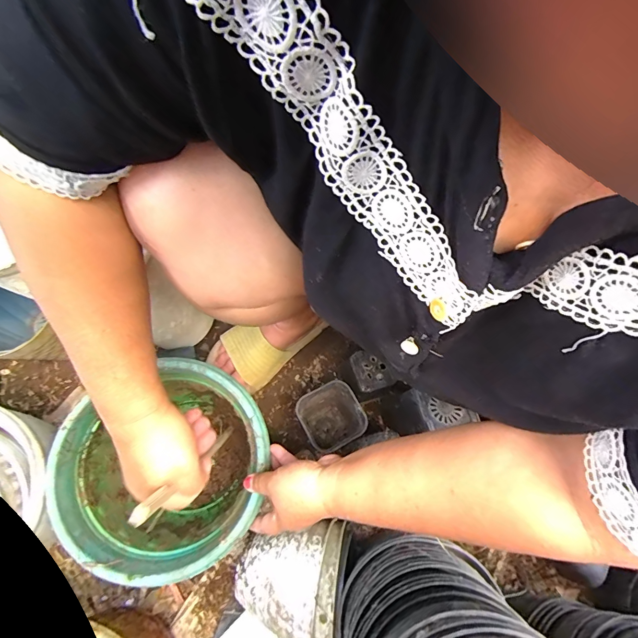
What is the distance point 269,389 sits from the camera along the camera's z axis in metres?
0.63

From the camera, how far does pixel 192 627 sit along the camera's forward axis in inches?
20.19

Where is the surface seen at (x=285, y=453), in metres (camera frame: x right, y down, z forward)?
(-0.041, 0.162, 0.440)

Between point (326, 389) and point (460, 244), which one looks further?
point (326, 389)

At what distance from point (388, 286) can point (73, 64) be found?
0.595ft

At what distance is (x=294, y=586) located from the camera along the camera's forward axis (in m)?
0.43

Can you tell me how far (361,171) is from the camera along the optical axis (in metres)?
0.17

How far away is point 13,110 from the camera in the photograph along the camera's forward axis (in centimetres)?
17.7

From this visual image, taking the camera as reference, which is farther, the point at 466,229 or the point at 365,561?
the point at 365,561

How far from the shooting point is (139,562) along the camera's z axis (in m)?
0.40

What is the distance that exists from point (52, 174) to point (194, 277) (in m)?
0.10

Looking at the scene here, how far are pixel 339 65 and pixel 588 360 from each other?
167 mm

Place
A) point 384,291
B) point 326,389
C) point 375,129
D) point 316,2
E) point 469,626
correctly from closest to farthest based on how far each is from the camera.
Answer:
point 316,2, point 375,129, point 384,291, point 469,626, point 326,389

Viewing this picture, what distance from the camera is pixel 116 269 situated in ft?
0.88

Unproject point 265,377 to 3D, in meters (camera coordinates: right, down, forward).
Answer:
(-0.089, 0.097, 0.611)

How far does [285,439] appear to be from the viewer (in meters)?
0.60

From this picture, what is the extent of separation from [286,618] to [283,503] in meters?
0.17

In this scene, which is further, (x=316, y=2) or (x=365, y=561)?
(x=365, y=561)

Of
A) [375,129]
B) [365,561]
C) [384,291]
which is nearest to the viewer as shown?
[375,129]

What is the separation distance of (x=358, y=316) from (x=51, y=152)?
0.669 feet

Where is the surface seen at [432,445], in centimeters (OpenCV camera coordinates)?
(9.5, 10.6, 30.6)

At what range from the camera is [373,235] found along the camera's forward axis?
0.20 metres

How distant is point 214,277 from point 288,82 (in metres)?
0.15
